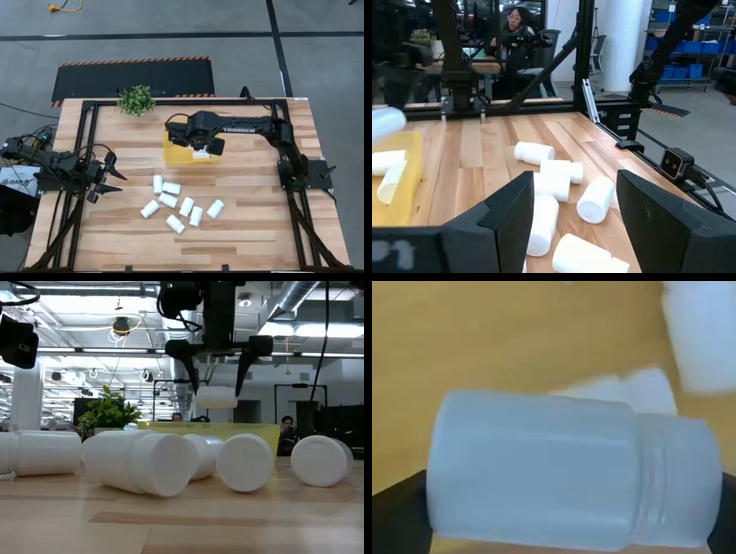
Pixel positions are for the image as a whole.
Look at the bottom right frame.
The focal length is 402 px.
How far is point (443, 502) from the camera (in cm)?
9.2
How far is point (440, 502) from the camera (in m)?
0.092
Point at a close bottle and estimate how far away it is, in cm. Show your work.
Location: (573, 487)
Edge pixels: (430, 462), (721, 483)
Span in pixels = sqrt((721 - 430)^2 + (483 - 462)^2) = 292 px
True span: about 6.8 cm
Depth = focal length * true span / span in pixels = 402 * 6.8 / 292 = 9.4 cm
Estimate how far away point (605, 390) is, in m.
0.189
